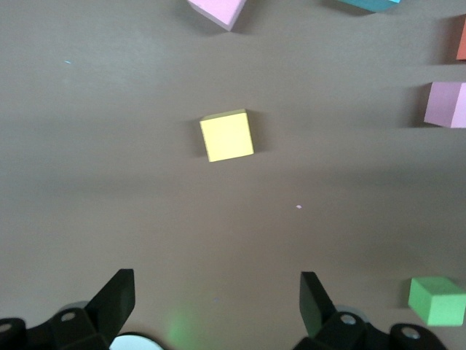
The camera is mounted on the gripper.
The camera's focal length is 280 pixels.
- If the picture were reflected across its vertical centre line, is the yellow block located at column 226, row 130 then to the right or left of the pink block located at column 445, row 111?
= right
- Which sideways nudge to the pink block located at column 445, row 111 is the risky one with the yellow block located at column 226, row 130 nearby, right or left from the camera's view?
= left
